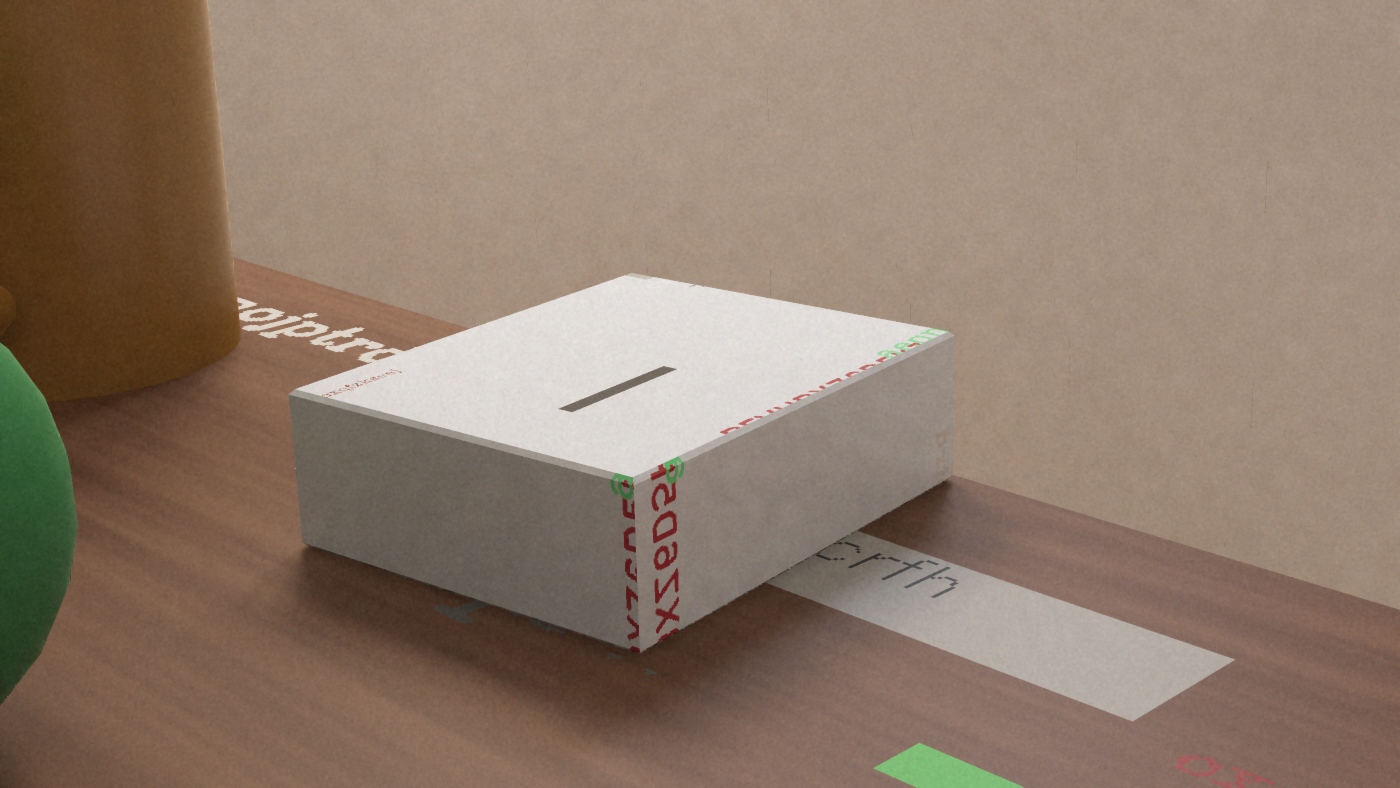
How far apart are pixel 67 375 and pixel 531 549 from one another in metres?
0.15

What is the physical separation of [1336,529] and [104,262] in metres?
0.36

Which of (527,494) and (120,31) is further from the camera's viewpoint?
(120,31)

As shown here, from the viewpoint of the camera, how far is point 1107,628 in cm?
29.4

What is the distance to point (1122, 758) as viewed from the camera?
258 millimetres

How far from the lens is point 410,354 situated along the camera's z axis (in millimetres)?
338

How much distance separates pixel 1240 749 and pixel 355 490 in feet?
0.46

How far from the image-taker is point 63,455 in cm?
25.8

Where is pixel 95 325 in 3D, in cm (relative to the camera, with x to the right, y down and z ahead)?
(-12.0, -1.4, 40.4)

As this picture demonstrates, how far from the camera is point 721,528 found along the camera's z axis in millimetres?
299

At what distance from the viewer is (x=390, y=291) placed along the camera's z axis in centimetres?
91.3

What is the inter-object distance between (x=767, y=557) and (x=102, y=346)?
0.16 m

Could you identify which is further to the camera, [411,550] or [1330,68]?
[1330,68]

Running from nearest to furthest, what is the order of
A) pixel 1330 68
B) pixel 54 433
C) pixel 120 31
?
pixel 54 433 → pixel 120 31 → pixel 1330 68

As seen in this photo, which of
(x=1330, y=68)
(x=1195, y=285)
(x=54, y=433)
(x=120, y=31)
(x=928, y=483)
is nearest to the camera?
(x=54, y=433)

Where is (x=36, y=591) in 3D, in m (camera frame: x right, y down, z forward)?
(-0.081, 0.024, 0.248)

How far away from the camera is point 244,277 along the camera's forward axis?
0.49m

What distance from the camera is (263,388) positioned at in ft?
1.34

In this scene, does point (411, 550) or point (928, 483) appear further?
point (928, 483)

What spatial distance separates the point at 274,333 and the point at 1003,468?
30.5 centimetres

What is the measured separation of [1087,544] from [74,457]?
0.604ft

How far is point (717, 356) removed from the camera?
333 millimetres

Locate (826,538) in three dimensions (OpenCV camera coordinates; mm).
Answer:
(20, 23, 323)
